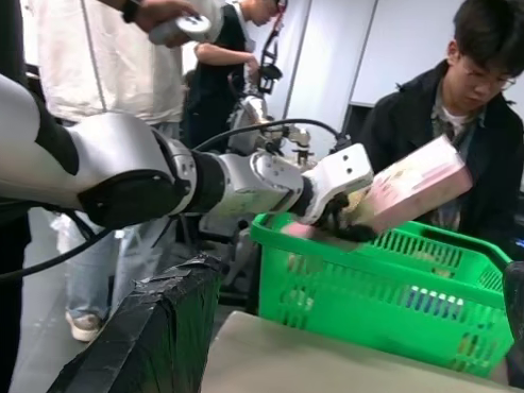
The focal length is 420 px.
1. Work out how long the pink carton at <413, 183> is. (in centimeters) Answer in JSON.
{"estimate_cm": 15.0}
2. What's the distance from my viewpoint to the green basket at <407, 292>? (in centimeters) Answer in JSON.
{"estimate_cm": 54.2}
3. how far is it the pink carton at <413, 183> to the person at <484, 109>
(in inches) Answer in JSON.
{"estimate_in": 22.0}
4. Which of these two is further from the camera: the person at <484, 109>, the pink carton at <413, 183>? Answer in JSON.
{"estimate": "person"}
